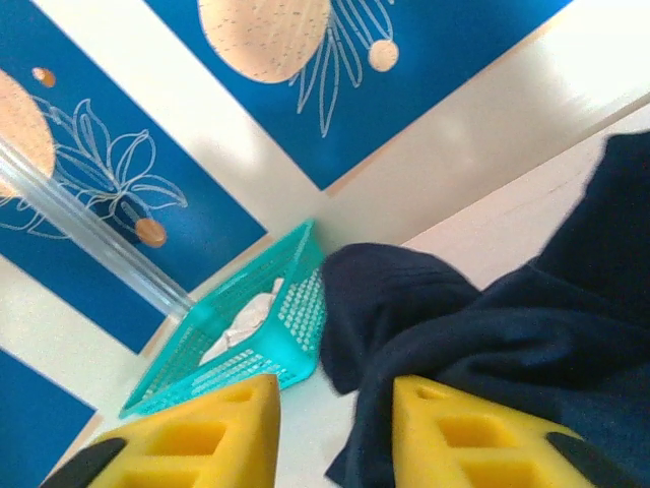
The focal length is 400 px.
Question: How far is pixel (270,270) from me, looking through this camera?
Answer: 68.5 cm

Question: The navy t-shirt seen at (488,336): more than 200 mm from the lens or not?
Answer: no

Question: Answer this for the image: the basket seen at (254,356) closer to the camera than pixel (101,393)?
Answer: yes

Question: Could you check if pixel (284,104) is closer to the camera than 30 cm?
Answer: no

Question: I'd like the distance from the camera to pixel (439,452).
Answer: 5.8 cm

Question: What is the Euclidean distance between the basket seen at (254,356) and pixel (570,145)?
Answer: 45.3 cm

